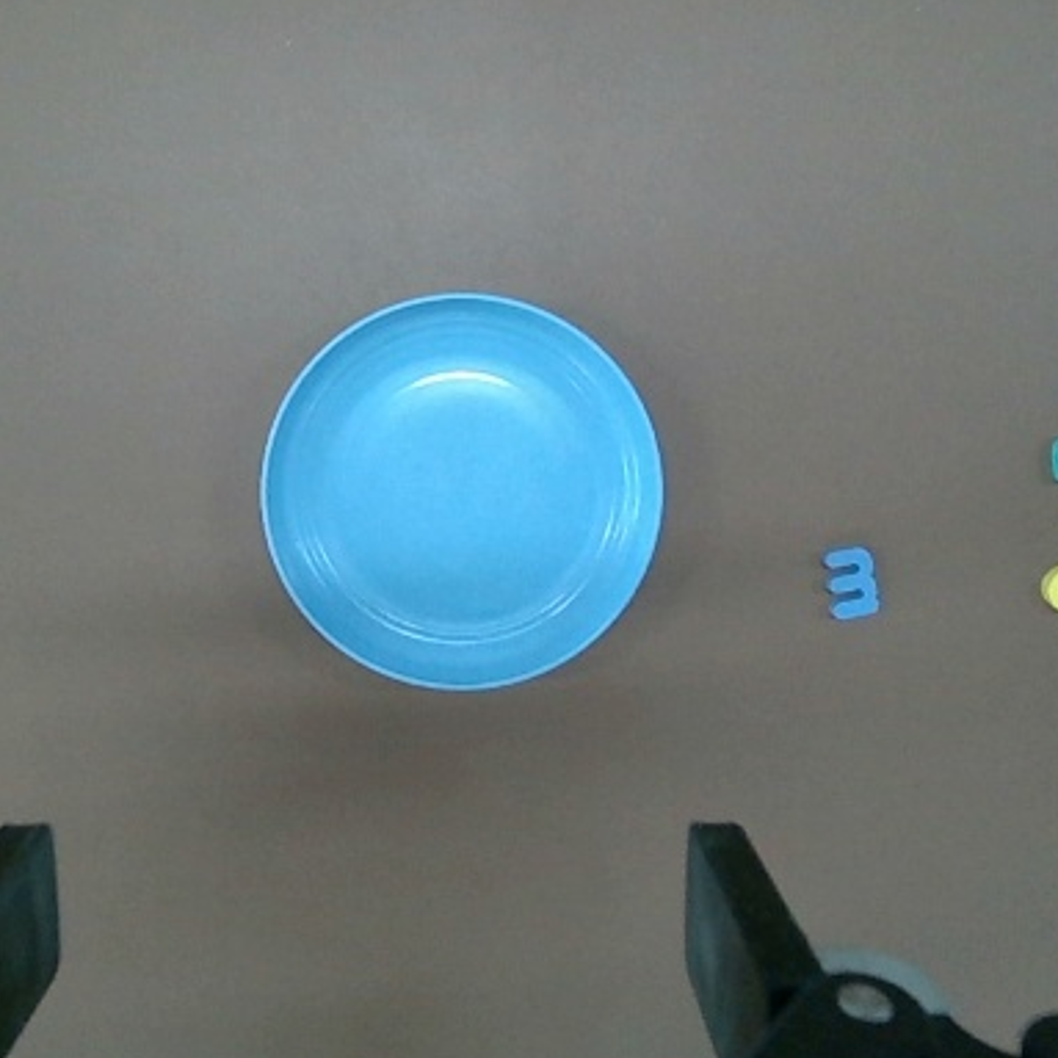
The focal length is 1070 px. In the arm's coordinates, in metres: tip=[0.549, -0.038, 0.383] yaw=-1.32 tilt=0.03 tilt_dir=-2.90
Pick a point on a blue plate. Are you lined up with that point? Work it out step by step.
Blue plate: pixel (462, 465)
Where the gripper would land: (423, 475)
Gap right in the picture ~ 0.021 m
Gap up in the picture ~ 0.004 m
Picture right, in the arm's axes = (cos(yaw), sin(yaw)) = (cos(-1.32), sin(-1.32)) = (0.248, -0.969)
Picture up, in the arm's axes = (-sin(yaw), cos(yaw)) = (0.969, 0.248)
Move = gap right * picture right + gap up * picture up = 0.021 * (0.248, -0.969) + 0.004 * (0.969, 0.248) = (0.009, -0.019) m
Goal = tip + move = (0.549, -0.038) + (0.009, -0.019) = (0.558, -0.057) m
Distance to move = sqrt(0.009**2 + (-0.019)**2) = 0.021 m
Lined up (within 0.02 m)? 0.021 >= 0.02, so no
